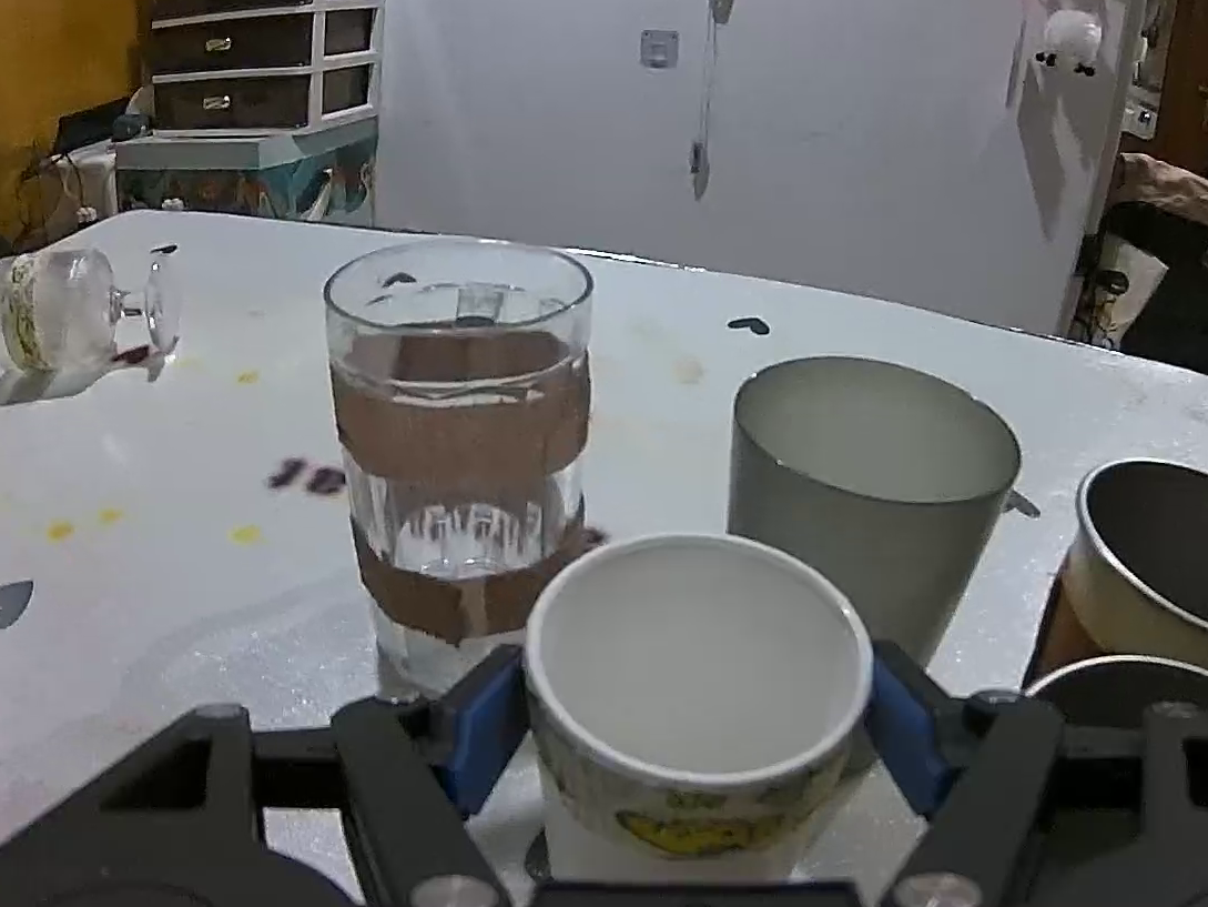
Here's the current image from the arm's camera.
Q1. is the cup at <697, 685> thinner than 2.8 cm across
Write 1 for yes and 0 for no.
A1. 0

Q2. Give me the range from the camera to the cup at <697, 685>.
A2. 5.9 in

